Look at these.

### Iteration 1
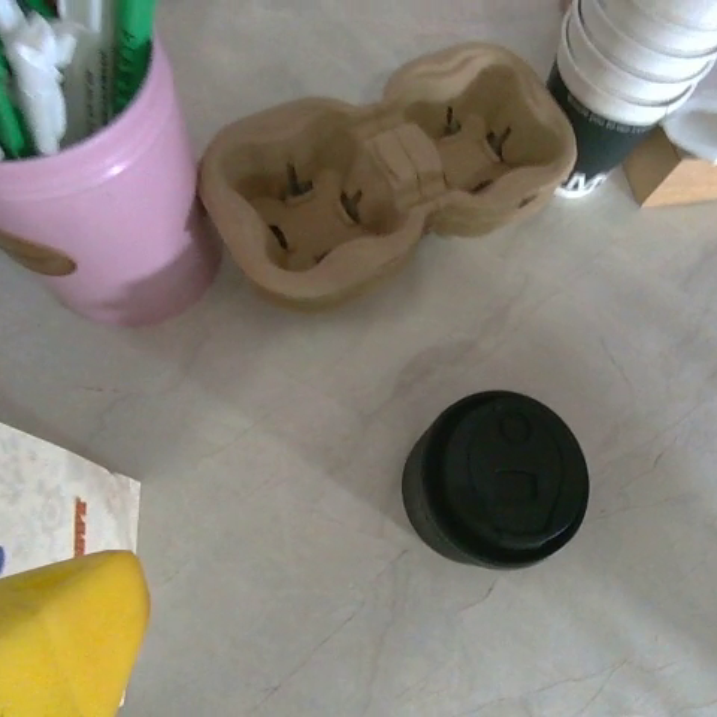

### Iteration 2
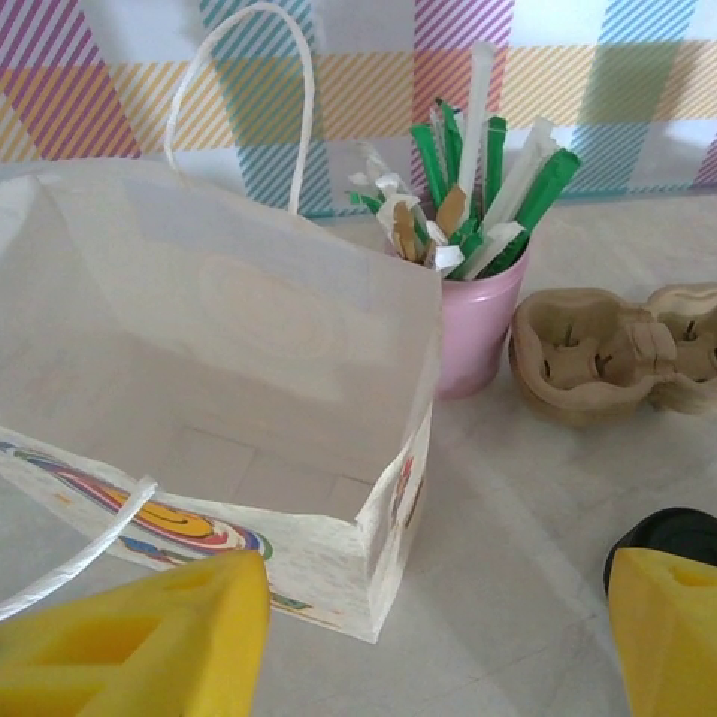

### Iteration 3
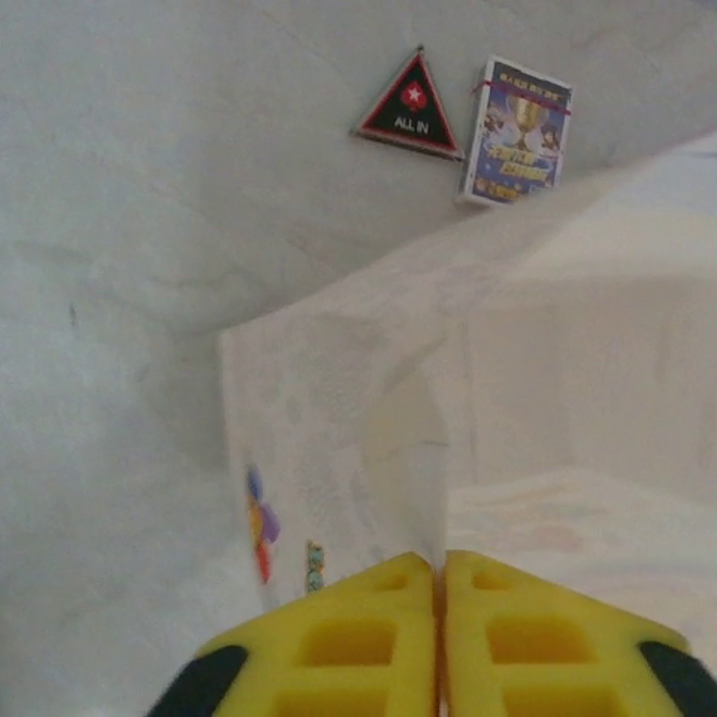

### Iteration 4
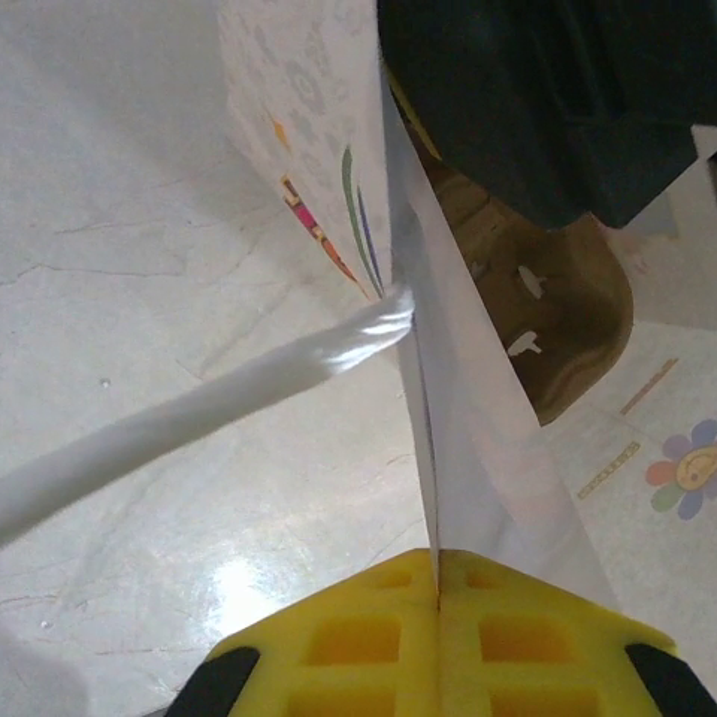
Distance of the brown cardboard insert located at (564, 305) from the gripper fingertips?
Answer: About 22.7 cm.
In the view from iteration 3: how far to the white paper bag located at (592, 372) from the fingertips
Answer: About 24.3 cm.
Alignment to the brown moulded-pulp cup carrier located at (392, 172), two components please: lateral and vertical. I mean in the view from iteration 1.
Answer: Left by 2.3 cm, up by 2.4 cm.
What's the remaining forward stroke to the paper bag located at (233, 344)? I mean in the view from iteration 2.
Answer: About 26.8 cm.
